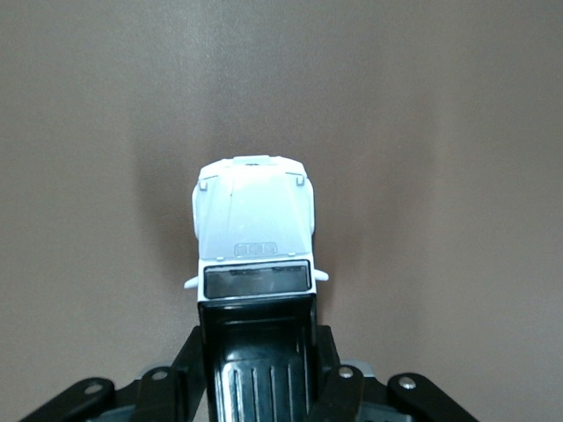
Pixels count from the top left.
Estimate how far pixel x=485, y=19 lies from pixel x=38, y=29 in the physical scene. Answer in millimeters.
206 millimeters
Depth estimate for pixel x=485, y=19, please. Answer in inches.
6.5 inches
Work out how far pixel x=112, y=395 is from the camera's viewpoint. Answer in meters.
0.110 meters
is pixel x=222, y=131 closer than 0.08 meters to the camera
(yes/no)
no
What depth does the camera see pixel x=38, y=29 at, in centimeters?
14.9 centimeters
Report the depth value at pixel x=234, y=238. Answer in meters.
0.135 meters
